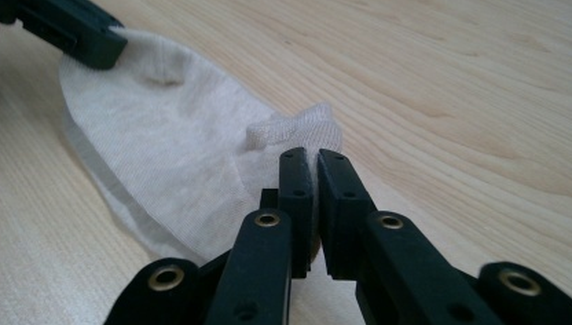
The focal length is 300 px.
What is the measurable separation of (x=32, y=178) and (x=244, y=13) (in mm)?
209

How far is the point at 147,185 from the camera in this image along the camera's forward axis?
0.458 ft

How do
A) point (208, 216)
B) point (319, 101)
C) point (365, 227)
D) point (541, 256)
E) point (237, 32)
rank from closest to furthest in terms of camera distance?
point (365, 227) → point (208, 216) → point (541, 256) → point (319, 101) → point (237, 32)

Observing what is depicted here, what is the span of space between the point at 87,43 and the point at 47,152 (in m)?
0.07

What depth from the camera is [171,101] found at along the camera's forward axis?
172 mm

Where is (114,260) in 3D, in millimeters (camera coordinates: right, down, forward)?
(-76, 44, 133)

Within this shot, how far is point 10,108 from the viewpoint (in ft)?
0.60

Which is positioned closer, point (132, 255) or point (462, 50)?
point (132, 255)

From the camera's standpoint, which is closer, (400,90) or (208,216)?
(208,216)

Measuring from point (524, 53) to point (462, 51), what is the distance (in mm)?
62

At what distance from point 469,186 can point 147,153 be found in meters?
0.18

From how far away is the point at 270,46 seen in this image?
24.4cm

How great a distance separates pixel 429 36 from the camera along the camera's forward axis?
0.899 feet

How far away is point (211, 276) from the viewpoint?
0.06 meters

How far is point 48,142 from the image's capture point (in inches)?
6.65

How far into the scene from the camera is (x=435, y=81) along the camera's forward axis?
0.759ft

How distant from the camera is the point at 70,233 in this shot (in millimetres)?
139

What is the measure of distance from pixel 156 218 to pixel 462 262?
14.4 centimetres

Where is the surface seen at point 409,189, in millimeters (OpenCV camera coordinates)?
(69, 15, 168)

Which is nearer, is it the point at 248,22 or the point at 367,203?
the point at 367,203

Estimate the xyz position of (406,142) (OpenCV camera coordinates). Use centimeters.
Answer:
(7.7, -1.3, 19.0)

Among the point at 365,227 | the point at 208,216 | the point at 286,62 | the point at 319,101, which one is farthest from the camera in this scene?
the point at 286,62

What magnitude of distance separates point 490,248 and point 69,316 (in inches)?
7.61
